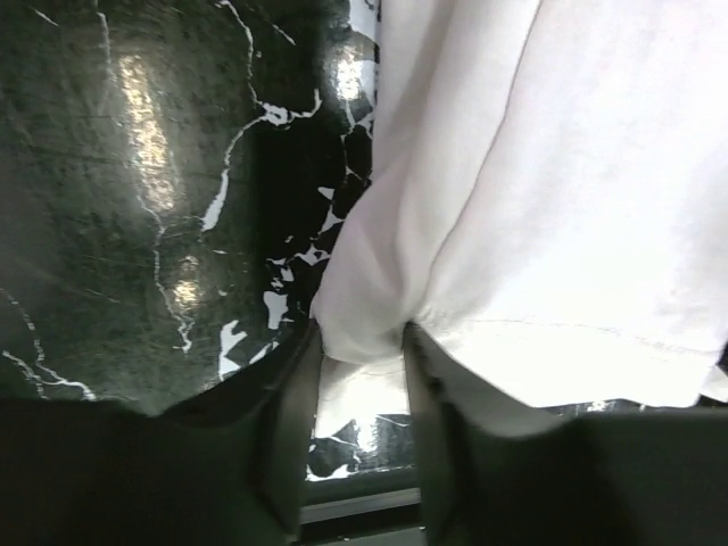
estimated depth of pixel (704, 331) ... 16.1 cm
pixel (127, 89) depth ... 11.0 cm
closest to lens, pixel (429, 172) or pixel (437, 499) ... pixel (437, 499)
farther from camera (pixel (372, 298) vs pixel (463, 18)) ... pixel (372, 298)
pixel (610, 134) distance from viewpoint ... 12.5 cm
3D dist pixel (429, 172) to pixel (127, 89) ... 7.9 cm
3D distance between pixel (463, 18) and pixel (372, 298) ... 7.4 cm
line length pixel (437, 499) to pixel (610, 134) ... 10.8 cm
